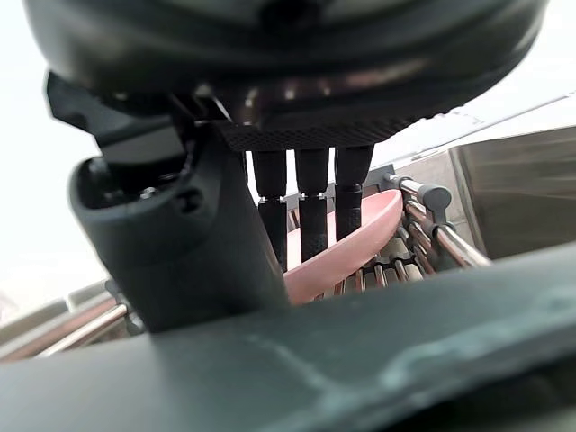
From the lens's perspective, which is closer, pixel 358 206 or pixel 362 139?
pixel 362 139

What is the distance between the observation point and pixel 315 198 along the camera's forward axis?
0.137 m

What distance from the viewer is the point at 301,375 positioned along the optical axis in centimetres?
6.3

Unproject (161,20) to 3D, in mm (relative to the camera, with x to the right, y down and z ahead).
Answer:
(-18, -28, 38)

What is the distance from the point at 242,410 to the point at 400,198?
14.4cm

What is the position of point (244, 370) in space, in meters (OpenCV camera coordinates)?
(-0.008, 0.025, 0.044)

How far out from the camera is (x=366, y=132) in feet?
0.250

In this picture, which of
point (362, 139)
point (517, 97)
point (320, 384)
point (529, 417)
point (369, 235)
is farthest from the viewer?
point (517, 97)

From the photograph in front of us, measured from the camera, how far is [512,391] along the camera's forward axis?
37mm

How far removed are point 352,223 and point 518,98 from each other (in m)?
0.420

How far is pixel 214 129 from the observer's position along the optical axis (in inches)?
2.41

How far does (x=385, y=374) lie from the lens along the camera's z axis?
0.045 metres

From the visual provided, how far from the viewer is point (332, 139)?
79mm

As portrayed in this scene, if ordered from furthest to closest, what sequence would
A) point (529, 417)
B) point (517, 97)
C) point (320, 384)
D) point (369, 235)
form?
point (517, 97)
point (369, 235)
point (320, 384)
point (529, 417)

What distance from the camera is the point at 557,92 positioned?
1.221ft

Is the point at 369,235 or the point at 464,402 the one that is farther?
the point at 369,235

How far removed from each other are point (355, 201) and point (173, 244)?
0.105m

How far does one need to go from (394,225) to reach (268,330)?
9.5 centimetres

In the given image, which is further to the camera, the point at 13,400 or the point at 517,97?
the point at 517,97

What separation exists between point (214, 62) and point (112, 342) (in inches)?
2.32

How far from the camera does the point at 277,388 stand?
61mm

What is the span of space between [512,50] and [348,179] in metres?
0.088

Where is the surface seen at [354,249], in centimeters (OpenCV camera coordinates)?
(2.4, 1.2, 10.7)
